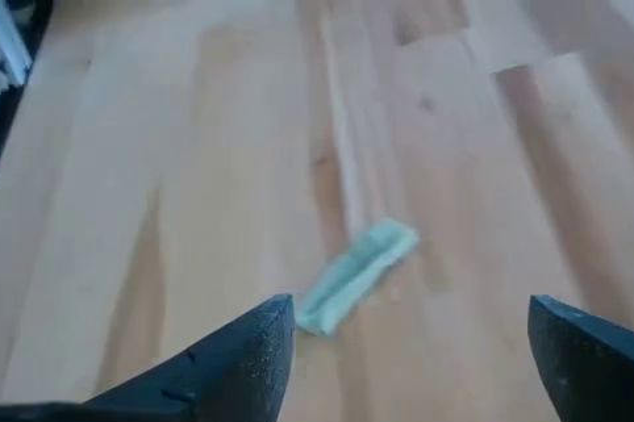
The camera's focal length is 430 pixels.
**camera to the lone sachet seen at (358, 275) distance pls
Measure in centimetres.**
Roughly 19.2 centimetres from the viewpoint.

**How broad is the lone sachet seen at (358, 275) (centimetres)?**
The lone sachet seen at (358, 275): about 2.3 centimetres.

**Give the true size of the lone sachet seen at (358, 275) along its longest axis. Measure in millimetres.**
66 millimetres end to end.

